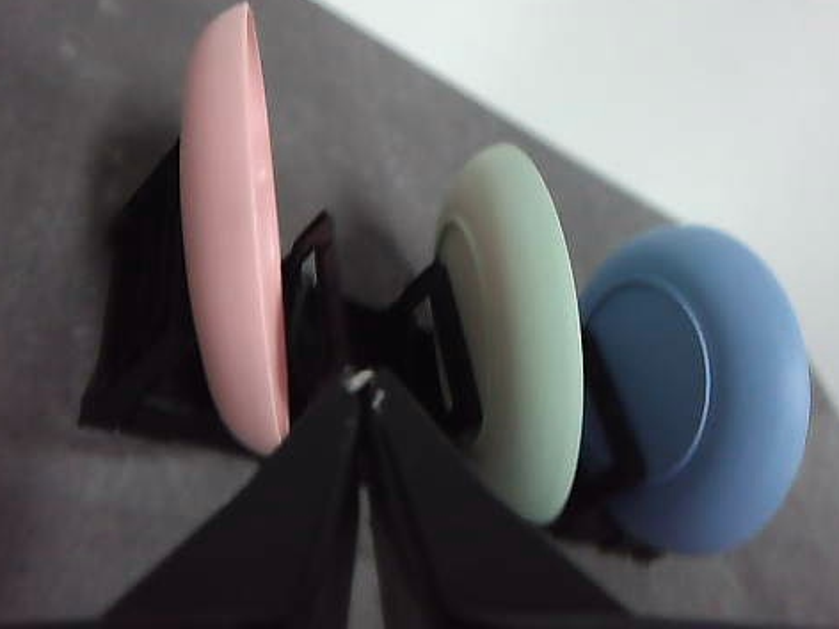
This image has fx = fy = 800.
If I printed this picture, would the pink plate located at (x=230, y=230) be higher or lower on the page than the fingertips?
higher
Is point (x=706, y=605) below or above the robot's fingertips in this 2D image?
below
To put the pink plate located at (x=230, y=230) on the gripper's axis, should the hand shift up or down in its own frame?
down
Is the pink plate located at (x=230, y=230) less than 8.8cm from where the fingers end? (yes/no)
no
